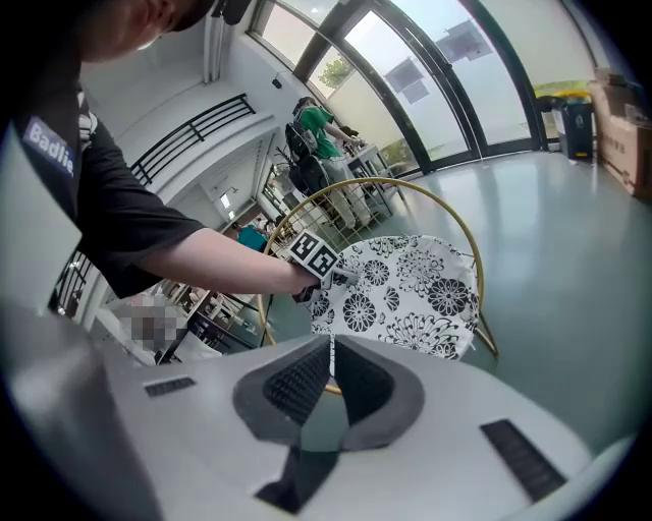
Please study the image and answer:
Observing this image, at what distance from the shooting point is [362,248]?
1.459ft

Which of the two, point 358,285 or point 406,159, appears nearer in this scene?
point 358,285

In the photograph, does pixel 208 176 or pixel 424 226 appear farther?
pixel 208 176

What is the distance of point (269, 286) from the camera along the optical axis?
11.59 inches

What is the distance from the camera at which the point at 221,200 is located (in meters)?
3.570

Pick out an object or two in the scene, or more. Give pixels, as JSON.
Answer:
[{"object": "cushion", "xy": [408, 290]}]

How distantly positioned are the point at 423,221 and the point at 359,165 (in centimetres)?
83.2

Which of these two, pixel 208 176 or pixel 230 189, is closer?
pixel 208 176

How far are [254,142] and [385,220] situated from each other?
9.659 feet

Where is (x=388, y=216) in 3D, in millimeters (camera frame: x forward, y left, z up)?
(1677, -672, 494)

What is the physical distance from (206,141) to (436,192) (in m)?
3.582

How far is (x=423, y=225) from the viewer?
1.177 metres

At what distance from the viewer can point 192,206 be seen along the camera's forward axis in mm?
2982

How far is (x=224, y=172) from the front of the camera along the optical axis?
3007 mm

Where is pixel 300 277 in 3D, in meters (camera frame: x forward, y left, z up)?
(0.334, 0.067, -0.041)

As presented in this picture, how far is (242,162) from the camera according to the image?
3274mm

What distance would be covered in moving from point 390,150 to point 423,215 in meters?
1.476

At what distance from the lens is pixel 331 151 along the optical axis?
1.304 meters
